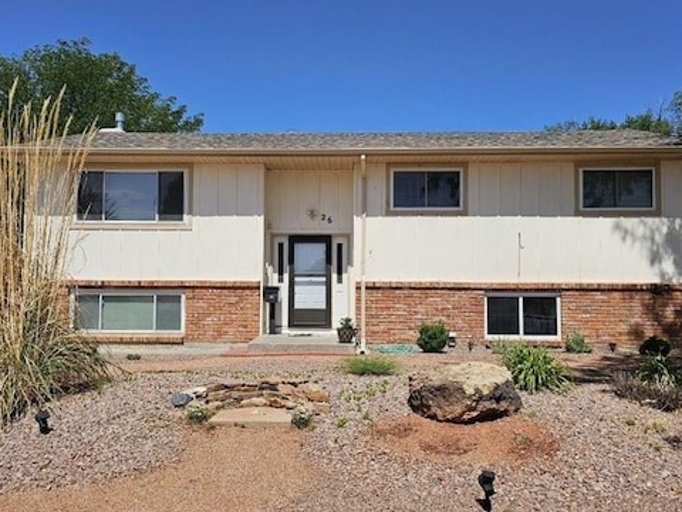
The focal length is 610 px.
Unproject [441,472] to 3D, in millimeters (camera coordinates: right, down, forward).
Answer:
(712, 1545, 4369)

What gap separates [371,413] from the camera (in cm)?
556

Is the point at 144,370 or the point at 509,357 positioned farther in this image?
the point at 144,370

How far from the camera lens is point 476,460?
4.57 meters

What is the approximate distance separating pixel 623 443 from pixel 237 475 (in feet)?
9.88

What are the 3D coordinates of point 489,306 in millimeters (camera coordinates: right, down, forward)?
(2821, 965, 11776)

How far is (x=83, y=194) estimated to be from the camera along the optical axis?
11.9 meters

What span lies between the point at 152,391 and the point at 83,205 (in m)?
6.86

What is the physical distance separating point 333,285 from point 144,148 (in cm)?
456

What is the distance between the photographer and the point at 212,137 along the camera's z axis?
1332 cm

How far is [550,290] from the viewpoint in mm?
11671

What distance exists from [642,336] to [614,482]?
812 centimetres

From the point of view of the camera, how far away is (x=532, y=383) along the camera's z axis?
6.23 meters

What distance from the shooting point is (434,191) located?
39.2ft

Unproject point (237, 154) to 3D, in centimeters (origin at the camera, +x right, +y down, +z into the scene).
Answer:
(-194, -191, 1152)

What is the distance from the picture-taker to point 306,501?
395 cm

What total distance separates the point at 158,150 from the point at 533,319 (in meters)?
7.78

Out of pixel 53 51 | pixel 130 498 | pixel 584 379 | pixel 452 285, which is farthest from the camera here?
pixel 53 51

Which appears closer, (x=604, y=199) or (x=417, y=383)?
(x=417, y=383)

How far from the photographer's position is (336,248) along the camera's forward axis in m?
12.6

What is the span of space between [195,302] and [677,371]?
26.7 feet

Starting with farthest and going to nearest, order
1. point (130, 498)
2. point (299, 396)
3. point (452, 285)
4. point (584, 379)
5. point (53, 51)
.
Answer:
point (53, 51) > point (452, 285) > point (584, 379) > point (299, 396) > point (130, 498)
